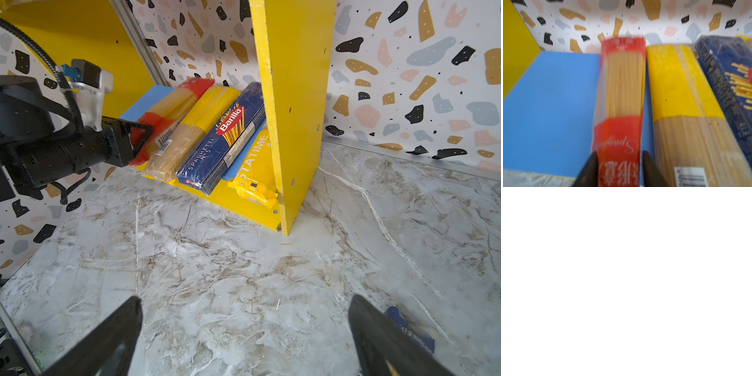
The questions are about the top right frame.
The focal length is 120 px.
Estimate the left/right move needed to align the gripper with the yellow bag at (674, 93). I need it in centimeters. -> 6.7 centimeters to the right
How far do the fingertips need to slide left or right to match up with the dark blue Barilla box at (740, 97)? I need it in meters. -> 0.142 meters to the right
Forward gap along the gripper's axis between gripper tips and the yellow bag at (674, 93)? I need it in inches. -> 2.7 inches
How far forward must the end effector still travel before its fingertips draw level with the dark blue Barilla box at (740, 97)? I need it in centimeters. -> 5.9 centimeters
